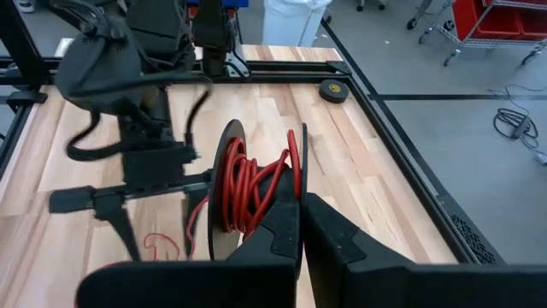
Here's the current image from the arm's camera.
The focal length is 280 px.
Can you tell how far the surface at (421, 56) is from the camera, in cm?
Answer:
272.3 cm
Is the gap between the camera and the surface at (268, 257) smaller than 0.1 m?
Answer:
yes
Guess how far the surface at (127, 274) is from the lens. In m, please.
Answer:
0.034 m
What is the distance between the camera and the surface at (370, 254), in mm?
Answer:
61 mm
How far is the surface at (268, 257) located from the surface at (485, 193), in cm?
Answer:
210.8 cm
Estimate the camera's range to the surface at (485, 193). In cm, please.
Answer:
169.8 cm
